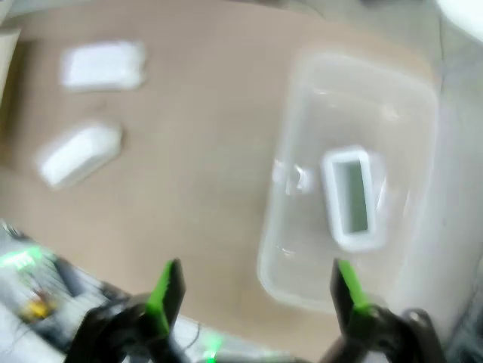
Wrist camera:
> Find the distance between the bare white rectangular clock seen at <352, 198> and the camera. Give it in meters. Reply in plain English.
The bare white rectangular clock seen at <352, 198> has a depth from the camera of 0.375 meters.
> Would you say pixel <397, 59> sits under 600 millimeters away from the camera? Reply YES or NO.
YES
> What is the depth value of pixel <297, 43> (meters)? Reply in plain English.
The depth of pixel <297, 43> is 0.398 meters.
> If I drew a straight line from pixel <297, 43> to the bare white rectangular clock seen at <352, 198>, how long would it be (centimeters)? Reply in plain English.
distance from pixel <297, 43> to the bare white rectangular clock seen at <352, 198> is roughly 26.1 centimeters
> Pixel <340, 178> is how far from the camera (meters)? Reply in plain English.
The range from the camera to pixel <340, 178> is 0.381 meters.
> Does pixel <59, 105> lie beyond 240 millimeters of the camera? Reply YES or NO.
YES
